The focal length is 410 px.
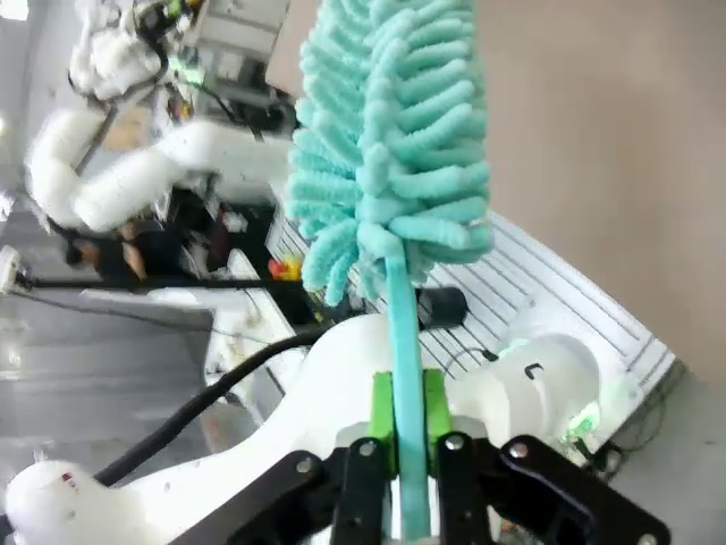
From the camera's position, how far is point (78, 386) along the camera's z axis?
2.61m

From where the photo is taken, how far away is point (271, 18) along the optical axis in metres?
2.58

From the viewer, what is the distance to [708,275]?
28.9 centimetres

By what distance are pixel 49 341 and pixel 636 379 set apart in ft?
12.33

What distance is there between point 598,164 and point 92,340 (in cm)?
368.1

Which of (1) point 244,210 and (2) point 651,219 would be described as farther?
(1) point 244,210

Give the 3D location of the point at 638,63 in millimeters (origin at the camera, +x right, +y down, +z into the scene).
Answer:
(305, -235, 321)

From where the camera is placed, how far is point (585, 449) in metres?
0.47

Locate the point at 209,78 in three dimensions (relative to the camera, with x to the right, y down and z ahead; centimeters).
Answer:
(-82.0, -115.2, 204.8)

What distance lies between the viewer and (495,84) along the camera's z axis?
477 millimetres

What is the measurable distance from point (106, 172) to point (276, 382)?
2.100 feet

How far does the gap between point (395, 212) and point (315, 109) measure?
0.164 ft

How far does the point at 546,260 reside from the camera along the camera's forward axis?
539mm

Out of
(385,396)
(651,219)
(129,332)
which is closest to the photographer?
(385,396)

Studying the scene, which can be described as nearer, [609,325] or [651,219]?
[651,219]

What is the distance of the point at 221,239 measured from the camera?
2326mm

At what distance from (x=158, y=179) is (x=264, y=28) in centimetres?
246.4

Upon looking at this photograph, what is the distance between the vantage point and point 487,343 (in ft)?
2.00

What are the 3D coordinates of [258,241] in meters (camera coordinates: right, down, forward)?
(-0.568, -0.243, 2.388)

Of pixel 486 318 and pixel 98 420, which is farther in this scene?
pixel 98 420

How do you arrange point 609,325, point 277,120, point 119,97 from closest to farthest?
point 609,325
point 119,97
point 277,120

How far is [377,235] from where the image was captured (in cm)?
13.6

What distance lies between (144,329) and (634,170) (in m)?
3.76
